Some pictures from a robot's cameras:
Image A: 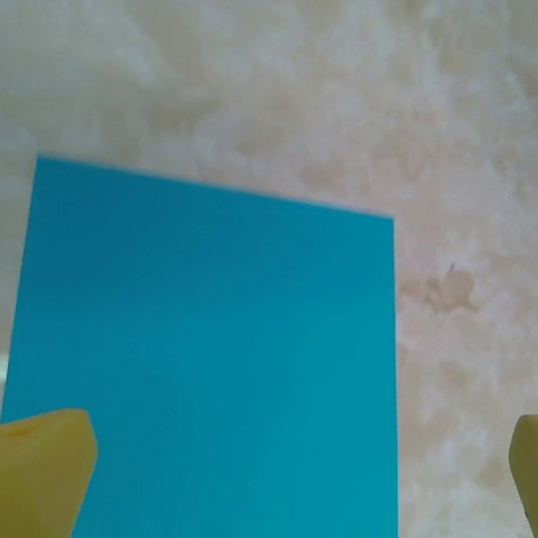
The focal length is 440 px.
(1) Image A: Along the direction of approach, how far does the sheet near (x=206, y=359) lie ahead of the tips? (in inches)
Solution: approximately 4.0 inches
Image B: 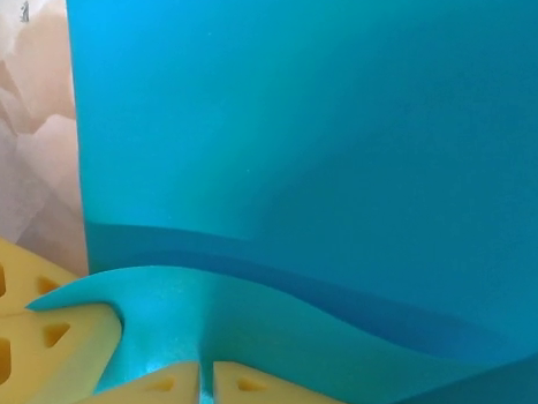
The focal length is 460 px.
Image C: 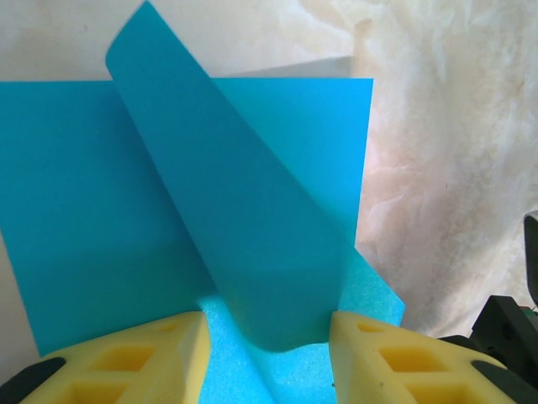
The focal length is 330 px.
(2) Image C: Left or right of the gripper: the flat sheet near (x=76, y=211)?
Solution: left
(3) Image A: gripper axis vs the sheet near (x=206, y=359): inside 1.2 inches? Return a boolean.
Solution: false
